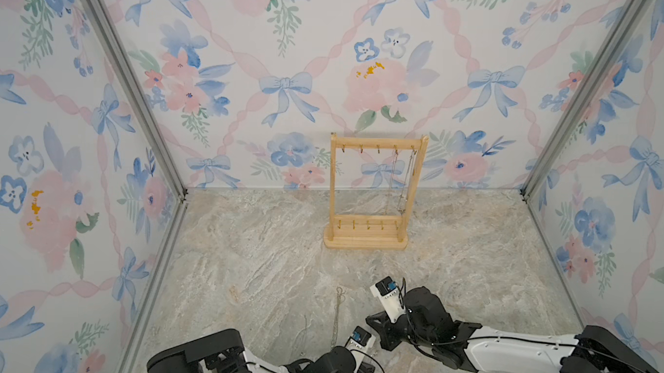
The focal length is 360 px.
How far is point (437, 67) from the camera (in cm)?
95.2
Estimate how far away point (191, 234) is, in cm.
112.1
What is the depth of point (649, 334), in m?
0.84
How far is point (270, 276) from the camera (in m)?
1.03
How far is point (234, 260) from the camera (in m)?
1.06
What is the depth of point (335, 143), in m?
0.84
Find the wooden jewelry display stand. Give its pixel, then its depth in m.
(345, 231), 1.113 m
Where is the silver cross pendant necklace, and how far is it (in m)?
(393, 171), 1.243 m
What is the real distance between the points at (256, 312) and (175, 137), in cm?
59.3
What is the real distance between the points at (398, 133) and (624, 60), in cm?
56.0
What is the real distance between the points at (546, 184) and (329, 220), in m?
0.73
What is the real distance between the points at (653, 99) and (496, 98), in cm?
33.8
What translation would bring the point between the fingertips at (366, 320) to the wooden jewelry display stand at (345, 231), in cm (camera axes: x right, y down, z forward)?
-4.4, -21.2, 24.0
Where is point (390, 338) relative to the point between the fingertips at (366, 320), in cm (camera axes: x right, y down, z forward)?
4.2, 1.3, -9.8
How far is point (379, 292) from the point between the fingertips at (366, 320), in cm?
11.9
